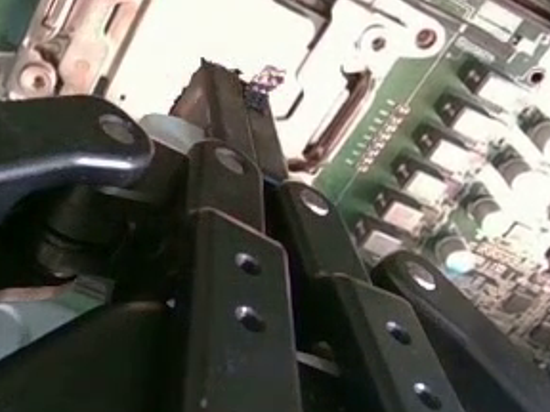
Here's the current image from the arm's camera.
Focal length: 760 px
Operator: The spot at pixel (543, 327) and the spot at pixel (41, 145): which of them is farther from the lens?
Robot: spot at pixel (543, 327)
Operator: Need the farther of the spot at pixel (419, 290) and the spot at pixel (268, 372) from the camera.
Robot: spot at pixel (419, 290)
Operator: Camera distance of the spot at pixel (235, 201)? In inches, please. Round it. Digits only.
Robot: 4
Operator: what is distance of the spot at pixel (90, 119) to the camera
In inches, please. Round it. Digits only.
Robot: 4
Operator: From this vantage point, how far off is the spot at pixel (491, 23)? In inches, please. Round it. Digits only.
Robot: 8
